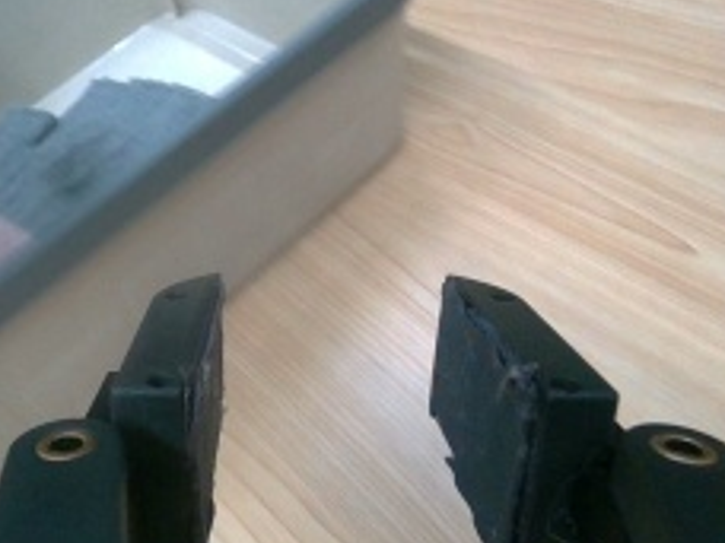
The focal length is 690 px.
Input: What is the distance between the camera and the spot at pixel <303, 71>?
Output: 213mm
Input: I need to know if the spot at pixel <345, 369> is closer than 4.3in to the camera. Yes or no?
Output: no
